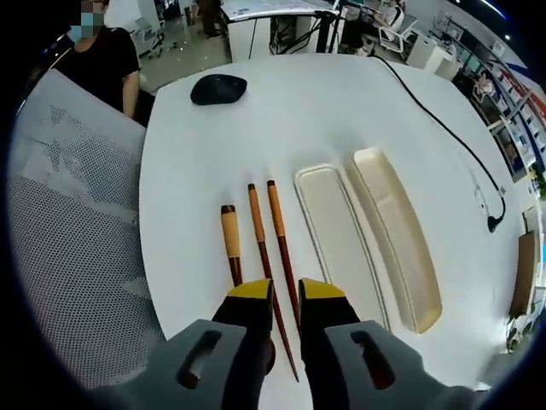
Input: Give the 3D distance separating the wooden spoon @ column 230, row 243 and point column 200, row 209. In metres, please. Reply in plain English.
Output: Measured point to point, the wooden spoon @ column 230, row 243 and point column 200, row 209 are 0.05m apart.
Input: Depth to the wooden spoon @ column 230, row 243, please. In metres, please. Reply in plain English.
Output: From the viewpoint of this photo, the wooden spoon @ column 230, row 243 is 0.17m away.
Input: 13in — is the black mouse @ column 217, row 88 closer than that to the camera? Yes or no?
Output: yes
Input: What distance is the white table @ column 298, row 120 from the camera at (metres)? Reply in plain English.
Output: In camera coordinates, the white table @ column 298, row 120 has a depth of 0.24m.
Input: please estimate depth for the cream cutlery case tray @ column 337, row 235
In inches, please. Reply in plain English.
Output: Relative to the camera, the cream cutlery case tray @ column 337, row 235 sits at a depth of 7in.
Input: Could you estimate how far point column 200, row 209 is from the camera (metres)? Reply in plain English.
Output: Looking through the camera, point column 200, row 209 is about 0.19m away.
